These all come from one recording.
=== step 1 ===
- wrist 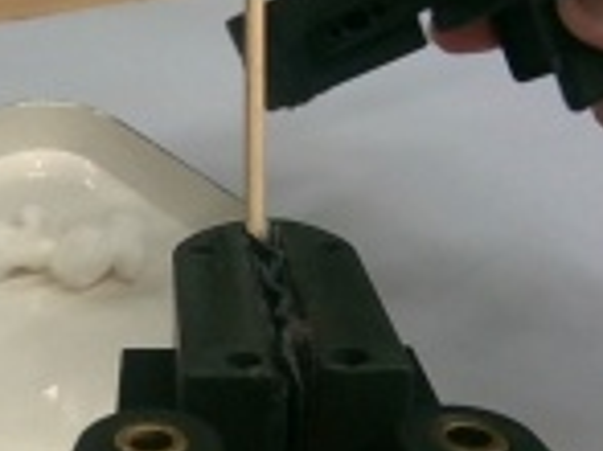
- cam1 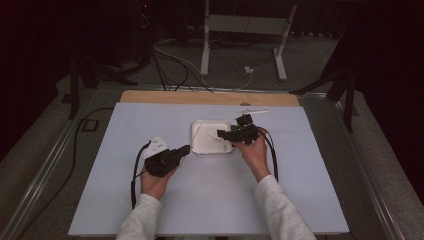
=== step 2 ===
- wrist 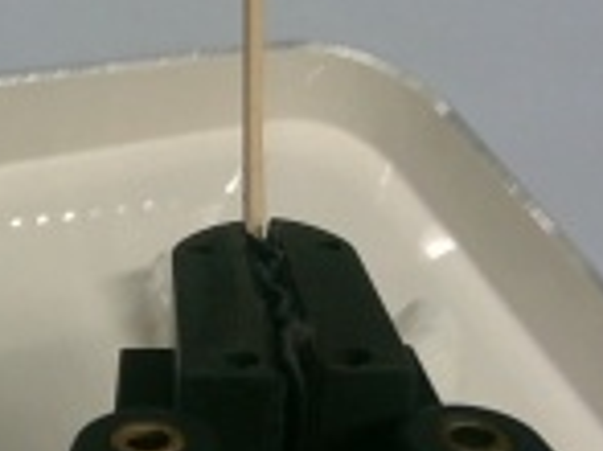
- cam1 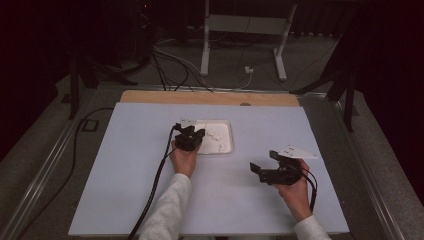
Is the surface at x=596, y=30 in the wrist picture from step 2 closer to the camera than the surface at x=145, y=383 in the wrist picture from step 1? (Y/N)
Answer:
N
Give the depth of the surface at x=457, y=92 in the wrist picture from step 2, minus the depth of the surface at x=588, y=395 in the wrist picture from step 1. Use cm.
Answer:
-4.7
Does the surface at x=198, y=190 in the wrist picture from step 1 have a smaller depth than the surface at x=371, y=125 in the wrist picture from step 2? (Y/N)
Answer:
N
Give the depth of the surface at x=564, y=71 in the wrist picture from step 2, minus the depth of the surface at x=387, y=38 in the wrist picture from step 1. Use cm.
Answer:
8.1
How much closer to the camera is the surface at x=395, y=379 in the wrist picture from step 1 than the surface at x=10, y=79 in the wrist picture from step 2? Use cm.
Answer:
9.1
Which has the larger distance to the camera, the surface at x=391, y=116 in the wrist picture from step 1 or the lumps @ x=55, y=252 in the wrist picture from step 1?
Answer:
surface at x=391, y=116 in the wrist picture from step 1
